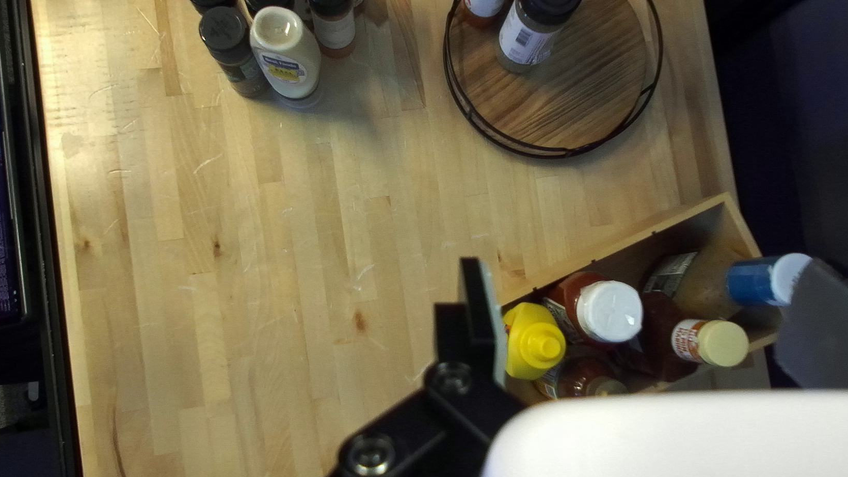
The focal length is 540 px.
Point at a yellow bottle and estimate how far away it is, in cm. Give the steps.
Location: (535, 343)
Opposite edges: (533, 303), (537, 378)
Apparent size = sqrt((537 - 533)**2 + (378 - 303)**2) = 75 px
Real size ~ 6.8 cm
Depth = focal length * real size / apparent size = 540 * 6.8 / 75 = 49.0 cm
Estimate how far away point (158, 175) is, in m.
0.59
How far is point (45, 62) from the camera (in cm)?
58.3
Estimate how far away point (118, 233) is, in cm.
57.9
